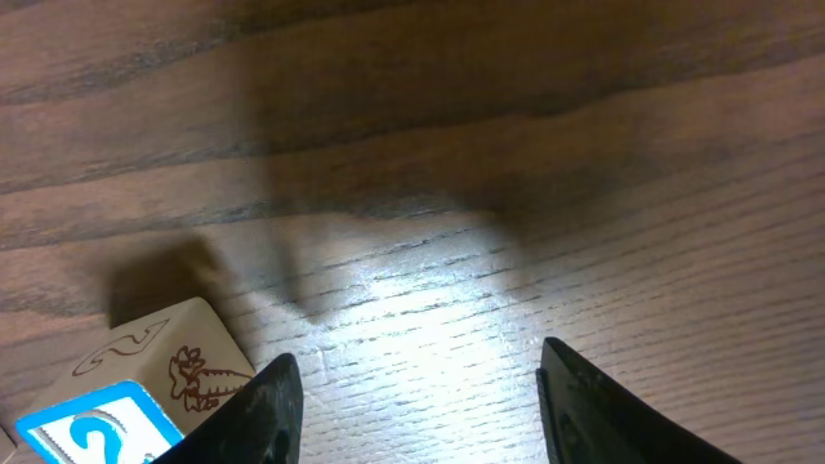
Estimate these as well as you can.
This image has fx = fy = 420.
Query: Please find the distance between the block at pixel 138,392 and the gripper's fingertips. Tell me briefly.
Result: roughly 0.054 m
